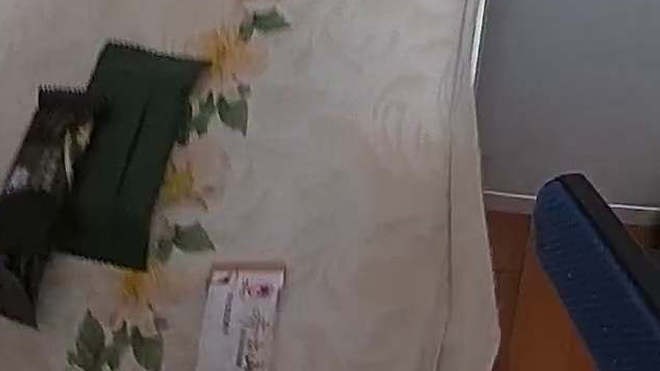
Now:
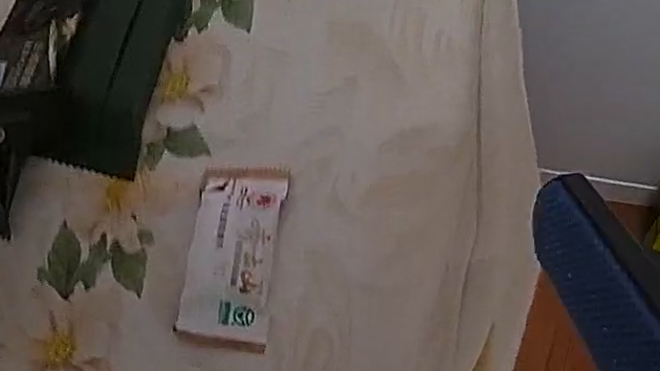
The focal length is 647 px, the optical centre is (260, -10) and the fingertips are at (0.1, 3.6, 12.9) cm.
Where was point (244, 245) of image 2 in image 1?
[247, 331]
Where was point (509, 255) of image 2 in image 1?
[473, 339]
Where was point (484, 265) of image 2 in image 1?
[453, 349]
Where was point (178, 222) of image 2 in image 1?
[189, 311]
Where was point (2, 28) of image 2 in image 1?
[25, 136]
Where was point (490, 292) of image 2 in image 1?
out of view
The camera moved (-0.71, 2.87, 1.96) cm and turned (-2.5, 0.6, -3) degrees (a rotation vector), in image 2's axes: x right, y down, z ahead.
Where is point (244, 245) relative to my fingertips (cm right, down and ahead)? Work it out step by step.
Same point in image 1: (247, 331)
Lens distortion: too large to triangulate
Depth ≈ 17.5 cm
Right of the camera ≈ -0.5 cm
Down from the camera ≈ 7.3 cm
From the fingertips = (right, down, depth) - fingertips = (-0.5, 7.3, 17.5) - (0.1, 3.6, 12.9) = (-0.6, 3.7, 4.6) cm
Between the fingers? no
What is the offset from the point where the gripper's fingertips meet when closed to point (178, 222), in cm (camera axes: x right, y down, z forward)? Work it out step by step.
Same point in image 1: (189, 311)
Lens distortion: too large to triangulate
Depth ≈ 18.4 cm
Right of the camera ≈ -2.5 cm
Down from the camera ≈ 6.9 cm
From the fingertips = (right, down, depth) - fingertips = (-2.5, 6.9, 18.4) - (0.1, 3.6, 12.9) = (-2.6, 3.3, 5.5) cm
Between the fingers? no
